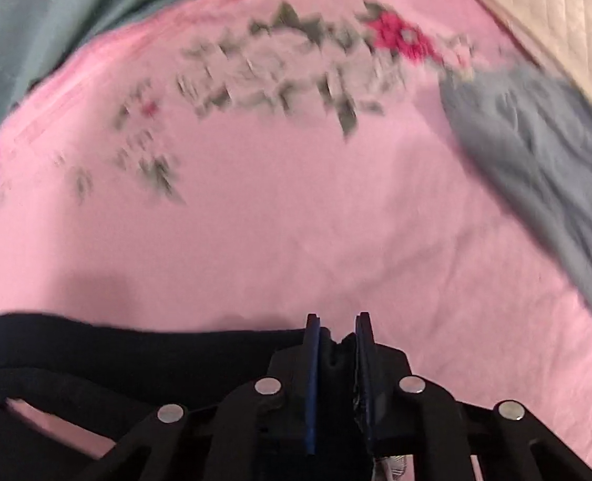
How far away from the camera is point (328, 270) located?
180 mm

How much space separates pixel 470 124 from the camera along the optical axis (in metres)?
0.18

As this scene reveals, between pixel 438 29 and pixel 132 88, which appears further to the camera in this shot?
pixel 132 88

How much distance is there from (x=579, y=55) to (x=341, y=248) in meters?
0.27

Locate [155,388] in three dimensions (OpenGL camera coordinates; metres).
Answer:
(-0.089, -0.089, -0.171)

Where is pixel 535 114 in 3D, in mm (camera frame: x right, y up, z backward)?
(165, 91, -170)

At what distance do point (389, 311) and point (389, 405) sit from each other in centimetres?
9.5

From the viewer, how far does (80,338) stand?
0.659ft

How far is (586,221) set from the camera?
5.57 inches

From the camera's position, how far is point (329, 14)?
274mm

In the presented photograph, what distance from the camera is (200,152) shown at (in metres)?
0.24

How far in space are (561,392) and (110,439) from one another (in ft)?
0.93

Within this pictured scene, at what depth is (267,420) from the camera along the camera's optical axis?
7.0 cm

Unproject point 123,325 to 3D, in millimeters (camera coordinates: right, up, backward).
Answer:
(-124, -59, -202)

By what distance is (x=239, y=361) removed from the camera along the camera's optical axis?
167 mm

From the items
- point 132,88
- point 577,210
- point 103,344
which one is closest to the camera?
point 577,210

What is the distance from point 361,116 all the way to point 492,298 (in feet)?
0.50

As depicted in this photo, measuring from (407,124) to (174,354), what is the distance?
0.708 ft

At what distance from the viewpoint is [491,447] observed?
55 millimetres

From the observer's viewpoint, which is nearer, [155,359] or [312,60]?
[155,359]

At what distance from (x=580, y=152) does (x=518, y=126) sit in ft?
0.19

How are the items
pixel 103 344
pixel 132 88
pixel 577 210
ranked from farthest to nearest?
pixel 132 88 > pixel 103 344 > pixel 577 210

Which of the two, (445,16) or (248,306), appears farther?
(445,16)
